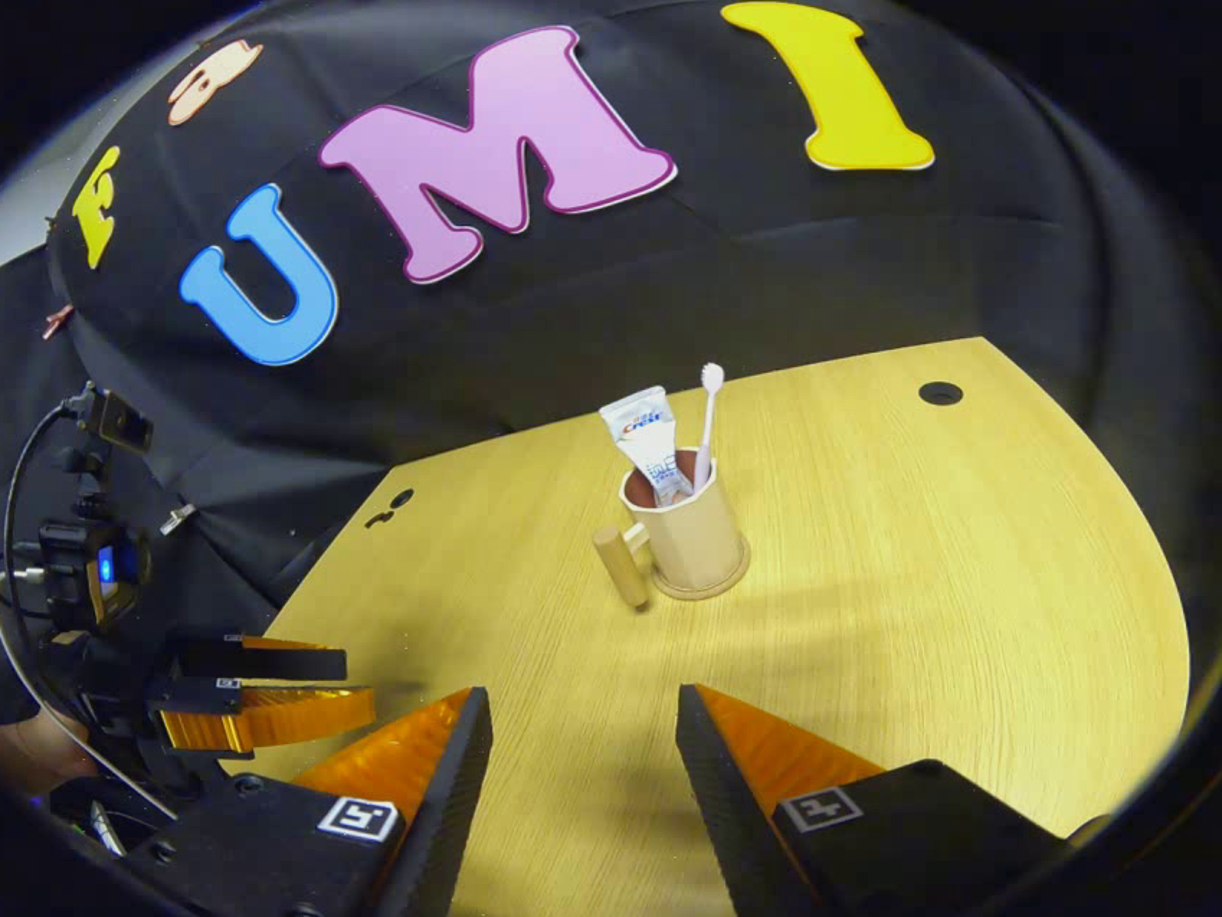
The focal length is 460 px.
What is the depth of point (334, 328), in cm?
61.9
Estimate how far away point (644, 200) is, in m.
0.418
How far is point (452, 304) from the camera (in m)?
0.572
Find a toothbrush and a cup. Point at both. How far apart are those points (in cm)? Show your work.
Toothbrush: pixel (713, 382), depth ≈ 30.8 cm
Cup: pixel (694, 540), depth ≈ 33.8 cm
Gap across the image ≈ 13.0 cm
Depth gap = 33.8 − 30.8 = 3.0 cm
Straight-line distance = √(gap across the image² + depth gap²) = √(13.0² + 3.0²) = 13.3 cm
